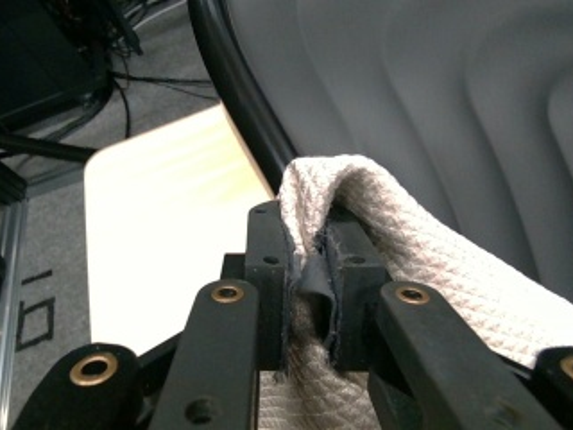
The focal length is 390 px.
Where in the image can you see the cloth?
(421,260)

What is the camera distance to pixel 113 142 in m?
1.284

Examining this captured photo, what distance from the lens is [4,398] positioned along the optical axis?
0.906m

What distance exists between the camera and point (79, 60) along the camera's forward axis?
1.248 m

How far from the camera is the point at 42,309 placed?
101.2cm

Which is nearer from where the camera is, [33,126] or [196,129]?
[196,129]

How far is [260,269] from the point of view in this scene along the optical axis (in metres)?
0.079

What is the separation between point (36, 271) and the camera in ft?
3.529

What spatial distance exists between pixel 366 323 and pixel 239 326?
3.0 centimetres

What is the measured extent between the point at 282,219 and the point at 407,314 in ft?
0.137

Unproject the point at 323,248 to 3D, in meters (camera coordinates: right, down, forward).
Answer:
(0.009, 0.008, 0.097)

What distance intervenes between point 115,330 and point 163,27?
5.184 feet

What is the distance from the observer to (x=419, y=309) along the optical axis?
69 millimetres

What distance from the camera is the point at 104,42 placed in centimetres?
146.7

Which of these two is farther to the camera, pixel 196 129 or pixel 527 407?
pixel 196 129

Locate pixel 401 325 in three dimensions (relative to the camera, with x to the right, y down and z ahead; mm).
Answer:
(19, 18, 65)

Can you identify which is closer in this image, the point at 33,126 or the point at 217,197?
the point at 217,197

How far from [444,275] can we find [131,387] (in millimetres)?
76
